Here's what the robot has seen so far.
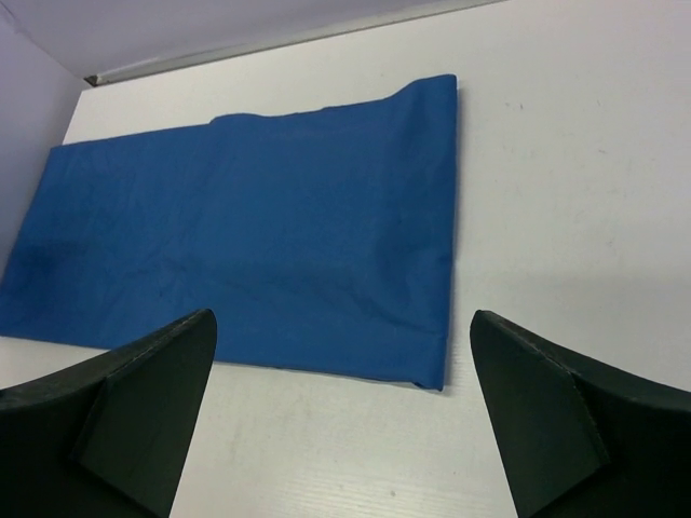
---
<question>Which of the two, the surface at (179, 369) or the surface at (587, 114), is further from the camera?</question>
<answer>The surface at (587, 114).</answer>
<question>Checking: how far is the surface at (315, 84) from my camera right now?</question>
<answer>That's 63 cm.</answer>
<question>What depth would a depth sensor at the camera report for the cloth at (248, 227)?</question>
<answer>About 57 cm.</answer>
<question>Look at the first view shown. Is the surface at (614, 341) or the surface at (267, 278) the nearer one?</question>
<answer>Should be the surface at (614, 341).</answer>
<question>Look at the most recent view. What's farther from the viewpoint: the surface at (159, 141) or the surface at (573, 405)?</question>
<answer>The surface at (159, 141), by depth.</answer>
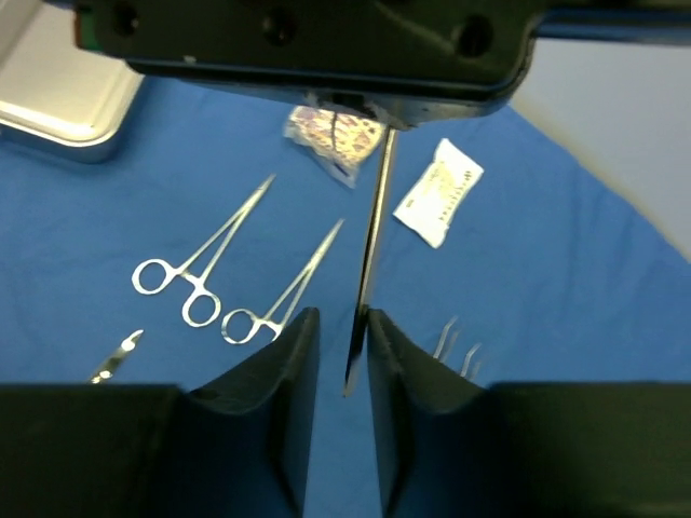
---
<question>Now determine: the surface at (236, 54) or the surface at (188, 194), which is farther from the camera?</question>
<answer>The farther one is the surface at (188, 194).</answer>
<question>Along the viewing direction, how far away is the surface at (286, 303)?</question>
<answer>Looks like 38 cm.</answer>
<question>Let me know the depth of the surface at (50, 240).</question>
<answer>I'd say 34 cm.</answer>
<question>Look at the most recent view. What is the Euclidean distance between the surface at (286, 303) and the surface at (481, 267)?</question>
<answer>The distance is about 21 cm.</answer>
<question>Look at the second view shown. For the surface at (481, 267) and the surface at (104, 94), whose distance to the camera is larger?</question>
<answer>The surface at (481, 267) is farther.</answer>
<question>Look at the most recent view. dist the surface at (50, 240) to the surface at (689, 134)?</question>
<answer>Roughly 65 cm.</answer>
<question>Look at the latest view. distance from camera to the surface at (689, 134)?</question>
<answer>That's 47 cm.</answer>
